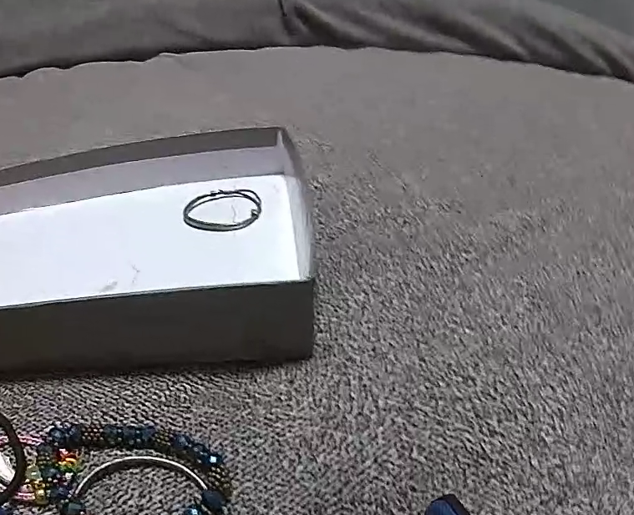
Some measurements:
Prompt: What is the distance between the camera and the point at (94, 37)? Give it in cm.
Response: 76.5 cm

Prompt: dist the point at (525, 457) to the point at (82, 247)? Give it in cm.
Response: 25.9 cm

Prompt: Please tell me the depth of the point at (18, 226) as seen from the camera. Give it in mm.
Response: 318 mm

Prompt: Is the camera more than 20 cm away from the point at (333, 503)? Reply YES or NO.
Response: NO

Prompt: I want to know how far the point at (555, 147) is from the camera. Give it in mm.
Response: 426 mm

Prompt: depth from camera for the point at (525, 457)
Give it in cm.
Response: 16.4 cm

